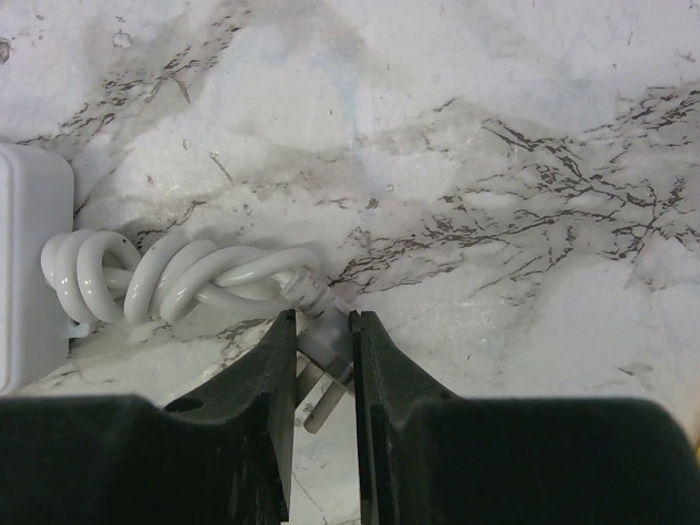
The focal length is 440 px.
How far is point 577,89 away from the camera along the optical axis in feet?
0.501

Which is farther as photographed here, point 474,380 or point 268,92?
point 474,380

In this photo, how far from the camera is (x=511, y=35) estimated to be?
14.9 cm

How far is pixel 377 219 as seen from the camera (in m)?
0.160

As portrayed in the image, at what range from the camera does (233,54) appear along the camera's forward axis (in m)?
0.149

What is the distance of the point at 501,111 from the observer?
0.154 m

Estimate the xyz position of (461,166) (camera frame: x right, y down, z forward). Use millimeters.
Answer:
(40, -35, 157)

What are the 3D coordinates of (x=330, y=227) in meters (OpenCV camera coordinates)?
(-0.007, -0.013, 0.161)

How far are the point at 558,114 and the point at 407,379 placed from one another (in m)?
0.120

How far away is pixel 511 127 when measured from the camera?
0.155 m

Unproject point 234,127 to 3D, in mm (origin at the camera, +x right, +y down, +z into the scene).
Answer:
(-41, -48, 154)

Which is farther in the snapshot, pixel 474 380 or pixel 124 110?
pixel 474 380

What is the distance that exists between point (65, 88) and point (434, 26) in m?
0.130

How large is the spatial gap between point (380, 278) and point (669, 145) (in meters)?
0.117

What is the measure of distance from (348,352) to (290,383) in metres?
0.034

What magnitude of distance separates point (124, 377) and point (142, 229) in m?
0.060

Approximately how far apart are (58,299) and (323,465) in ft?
0.389

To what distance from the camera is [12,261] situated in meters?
0.131

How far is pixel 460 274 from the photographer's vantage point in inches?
6.48

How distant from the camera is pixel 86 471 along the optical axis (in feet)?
0.114

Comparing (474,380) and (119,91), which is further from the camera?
(474,380)
